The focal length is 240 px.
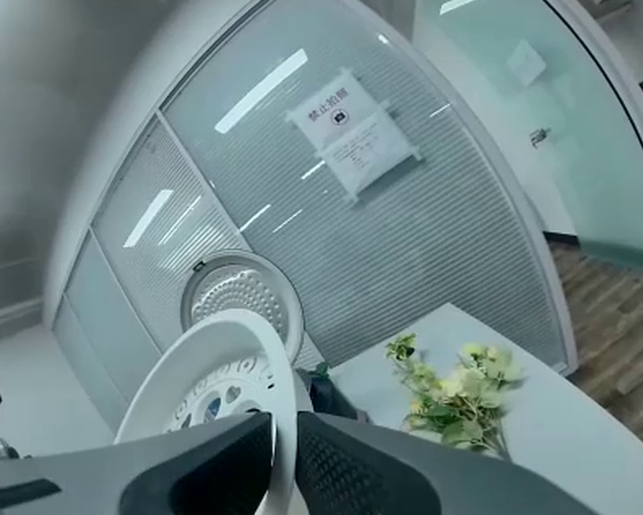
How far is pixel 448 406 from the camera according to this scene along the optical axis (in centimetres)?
32.1

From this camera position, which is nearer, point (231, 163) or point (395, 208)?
point (395, 208)

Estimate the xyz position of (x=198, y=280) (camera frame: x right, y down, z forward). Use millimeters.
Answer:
(-236, 40, 434)

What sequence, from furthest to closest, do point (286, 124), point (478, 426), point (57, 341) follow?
point (57, 341) > point (286, 124) > point (478, 426)

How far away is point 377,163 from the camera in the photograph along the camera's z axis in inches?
38.47

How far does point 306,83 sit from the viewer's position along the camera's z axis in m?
0.993

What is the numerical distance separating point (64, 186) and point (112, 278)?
106.6 cm

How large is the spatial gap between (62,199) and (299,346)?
260.0 centimetres

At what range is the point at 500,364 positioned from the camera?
0.345m

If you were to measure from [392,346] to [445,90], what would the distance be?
100.8cm

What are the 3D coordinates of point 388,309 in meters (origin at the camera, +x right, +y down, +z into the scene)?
(0.299, 0.222, 1.056)

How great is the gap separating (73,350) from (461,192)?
376.7cm

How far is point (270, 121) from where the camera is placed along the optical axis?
1.051 m

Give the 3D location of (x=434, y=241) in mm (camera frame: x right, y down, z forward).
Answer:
(461, -73, 986)

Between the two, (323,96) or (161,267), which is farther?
(161,267)

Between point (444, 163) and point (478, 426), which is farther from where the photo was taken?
point (444, 163)

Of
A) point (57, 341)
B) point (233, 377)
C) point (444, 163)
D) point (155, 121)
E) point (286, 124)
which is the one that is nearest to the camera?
point (233, 377)

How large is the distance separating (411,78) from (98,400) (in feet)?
13.112

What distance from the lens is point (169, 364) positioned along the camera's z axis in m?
0.180

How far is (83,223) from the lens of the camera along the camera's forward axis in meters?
1.443

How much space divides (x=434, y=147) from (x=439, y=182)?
0.144 meters

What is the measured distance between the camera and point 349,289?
3.553 ft

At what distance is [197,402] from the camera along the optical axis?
0.163 metres
